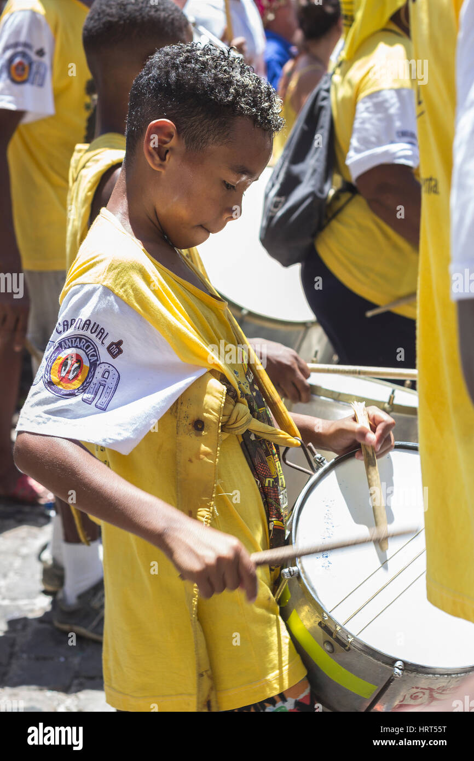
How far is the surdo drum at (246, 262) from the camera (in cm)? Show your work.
Edges: (267, 168), (334, 363)
True size ≈ 38.9 cm
Apparent size = sqrt((334 - 267)^2 + (363 - 168)^2) = 206 px
Focal length ≈ 1800 px
Distance = focal length * true size / apparent size = 1800 * 38.9 / 206 = 339.9 cm
